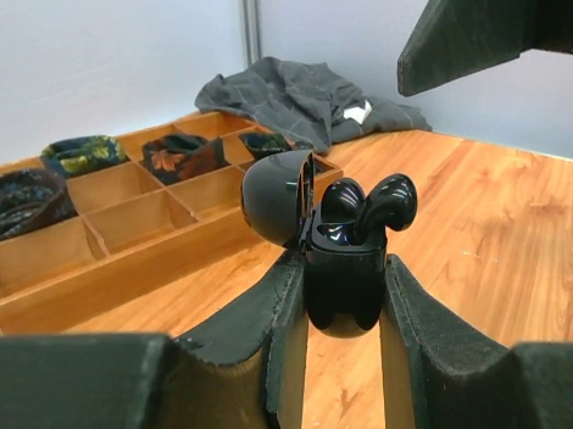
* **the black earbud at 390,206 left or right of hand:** Right
